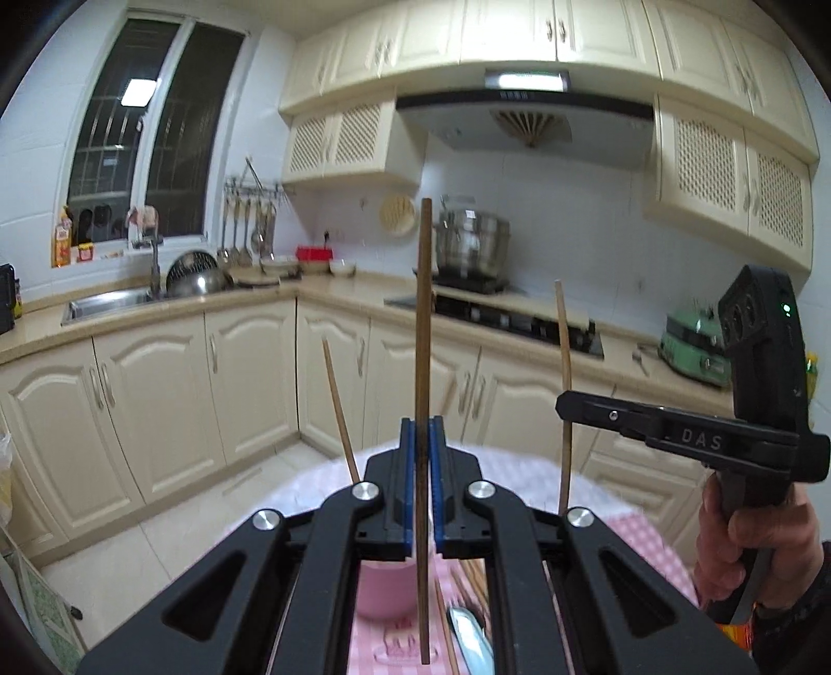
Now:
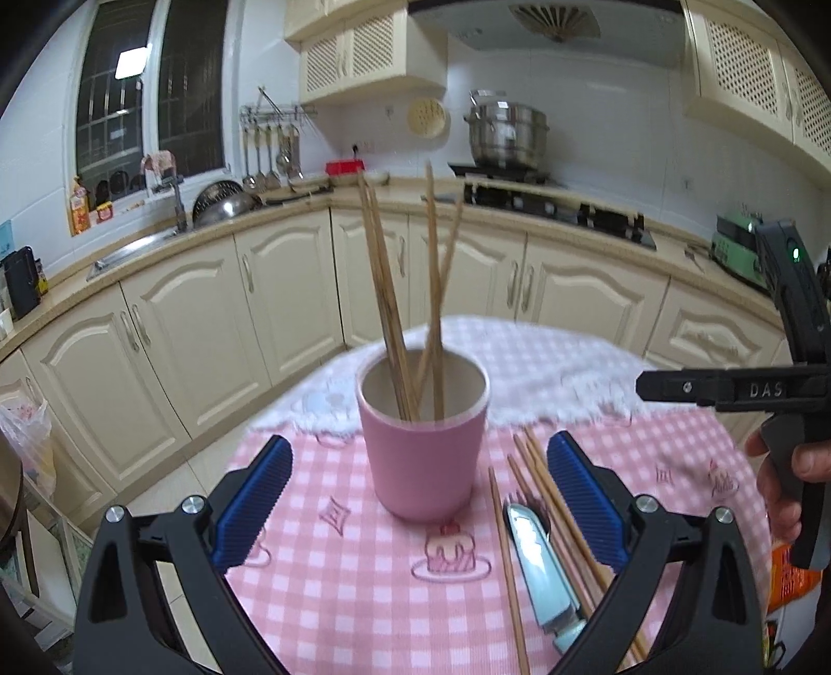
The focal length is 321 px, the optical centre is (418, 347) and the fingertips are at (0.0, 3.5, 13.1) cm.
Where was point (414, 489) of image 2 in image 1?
[375, 593]
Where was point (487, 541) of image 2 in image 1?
[433, 634]
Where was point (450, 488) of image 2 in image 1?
[403, 594]
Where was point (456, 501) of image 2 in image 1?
[408, 605]
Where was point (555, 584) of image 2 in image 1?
[490, 665]
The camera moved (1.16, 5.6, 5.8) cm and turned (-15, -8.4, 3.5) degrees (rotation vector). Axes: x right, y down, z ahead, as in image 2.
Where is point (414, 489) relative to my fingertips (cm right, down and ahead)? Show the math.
Same point in image 1: (375, 593)
Lens distortion: too large to triangulate
Depth by eye ~ 19.0 cm
Right of the camera ~ -0.3 cm
Down from the camera ~ 9.0 cm
From the fingertips = (right, down, depth) - fingertips = (-0.3, 9.0, 19.0) - (0.0, 3.5, 13.1) = (-0.3, 5.5, 5.9) cm
Between the fingers? no
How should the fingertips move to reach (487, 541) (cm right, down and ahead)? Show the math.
Same point in image 1: (433, 634)
Lens distortion: too large to triangulate
Depth by eye ~ 20.1 cm
Right of the camera ~ 5.0 cm
Down from the camera ~ 14.2 cm
From the fingertips = (right, down, depth) - fingertips = (5.0, 14.2, 20.1) - (0.0, 3.5, 13.1) = (5.0, 10.7, 7.0) cm
Between the fingers? no
